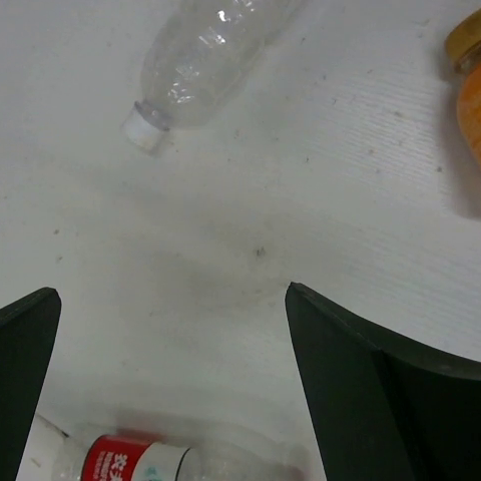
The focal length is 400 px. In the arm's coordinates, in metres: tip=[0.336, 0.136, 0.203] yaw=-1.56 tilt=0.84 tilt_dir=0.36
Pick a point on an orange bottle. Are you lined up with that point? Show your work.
Orange bottle: pixel (476, 42)
Spot straight below the gripper: (260, 245)
Gap right in the picture ≈ 0.128 m
Gap up in the picture ≈ 0.122 m
Picture right, in the arm's axes = (cos(yaw), sin(yaw)) = (cos(-1.56), sin(-1.56)) = (0.011, -1.000)
Picture up, in the arm's axes = (-sin(yaw), cos(yaw)) = (1.000, 0.011)
Move = gap right × picture right + gap up × picture up = 0.128 × (0.011, -1.000) + 0.122 × (1.000, 0.011) = (0.123, -0.127) m
New position = tip + move = (0.336, 0.136) + (0.123, -0.127) = (0.459, 0.009) m
Distance to move = √(0.123² + (-0.127)²) = 0.177 m
Lined up (within 0.02 m)? 0.177 ≥ 0.02, so no
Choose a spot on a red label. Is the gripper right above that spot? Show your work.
Red label: pixel (113, 456)
Spot straight below the gripper: (260, 245)
Gap right in the picture ≈ -0.122 m
Gap up in the picture ≈ -0.187 m
Picture right, in the arm's axes = (cos(yaw), sin(yaw)) = (cos(-1.56), sin(-1.56)) = (0.011, -1.000)
Picture up, in the arm's axes = (-sin(yaw), cos(yaw)) = (1.000, 0.011)
Move = gap right × picture right + gap up × picture up = -0.122 × (0.011, -1.000) + (-0.187) × (1.000, 0.011) = (-0.188, 0.120) m
New position = tip + move = (0.336, 0.136) + (-0.188, 0.120) = (0.148, 0.256) m
Distance to move = √((-0.188)² + 0.120²) = 0.223 m
Lined up (within 0.02 m)? 0.223 ≥ 0.02, so no
